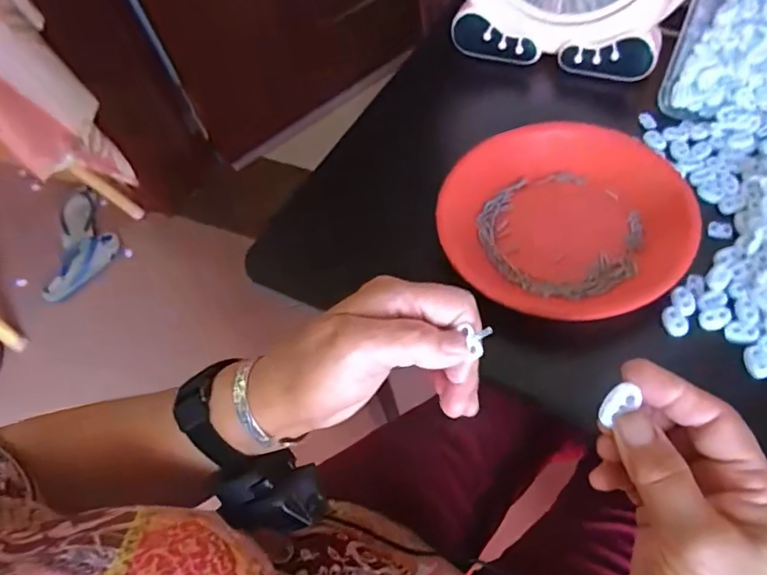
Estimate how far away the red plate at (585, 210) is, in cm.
42.0
